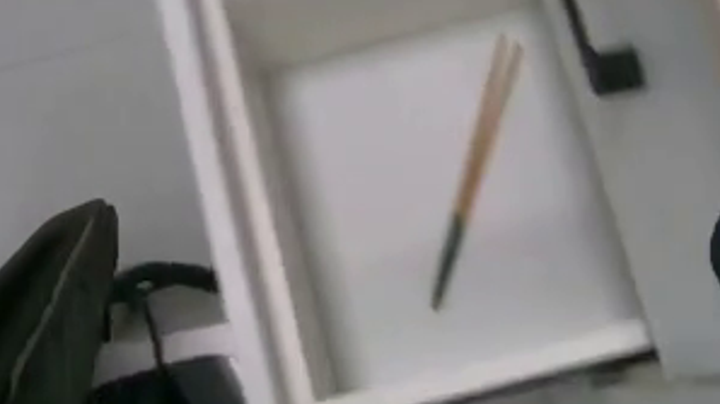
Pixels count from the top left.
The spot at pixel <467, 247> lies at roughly 66.2 centimeters from the camera.
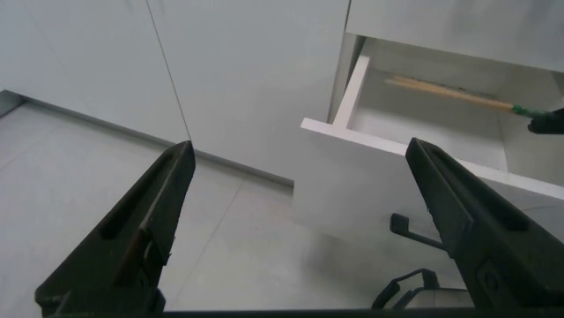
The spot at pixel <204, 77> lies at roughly 66.3 centimeters from the camera.
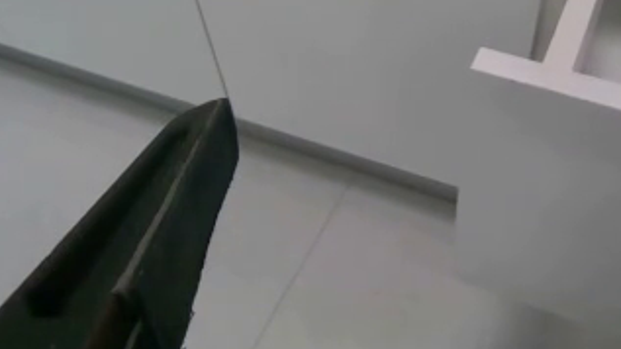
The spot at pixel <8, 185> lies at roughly 103.1 centimeters from the camera.
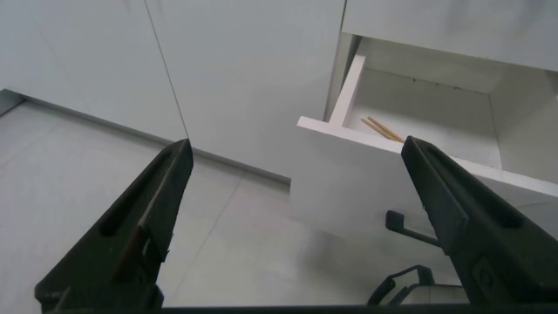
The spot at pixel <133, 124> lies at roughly 91.7 centimeters from the camera.
